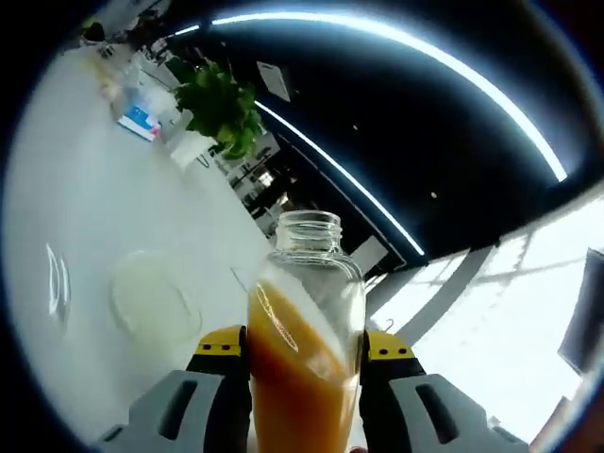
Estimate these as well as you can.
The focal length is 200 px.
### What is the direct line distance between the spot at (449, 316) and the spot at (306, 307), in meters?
2.19

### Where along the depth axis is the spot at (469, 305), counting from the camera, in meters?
1.38

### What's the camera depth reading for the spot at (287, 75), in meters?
2.89

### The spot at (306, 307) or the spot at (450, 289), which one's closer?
spot at (306, 307)

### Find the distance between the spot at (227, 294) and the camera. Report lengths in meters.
0.29

